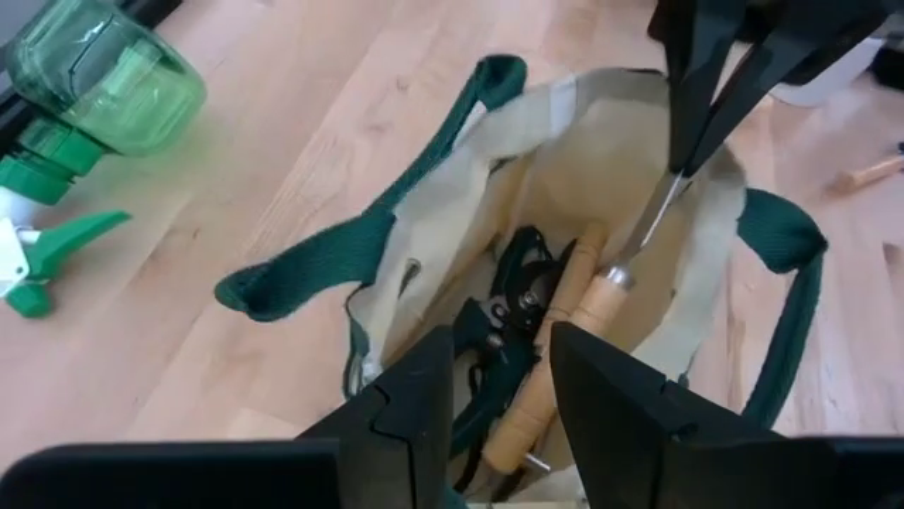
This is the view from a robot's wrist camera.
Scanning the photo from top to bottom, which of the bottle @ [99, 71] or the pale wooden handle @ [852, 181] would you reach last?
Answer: The pale wooden handle.
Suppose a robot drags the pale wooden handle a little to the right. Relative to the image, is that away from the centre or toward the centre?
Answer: Away from the centre.
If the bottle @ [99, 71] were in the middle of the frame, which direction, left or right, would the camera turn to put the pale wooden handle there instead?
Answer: Right.
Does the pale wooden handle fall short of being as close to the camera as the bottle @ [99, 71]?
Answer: Yes.
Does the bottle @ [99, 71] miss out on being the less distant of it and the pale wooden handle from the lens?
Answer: No.
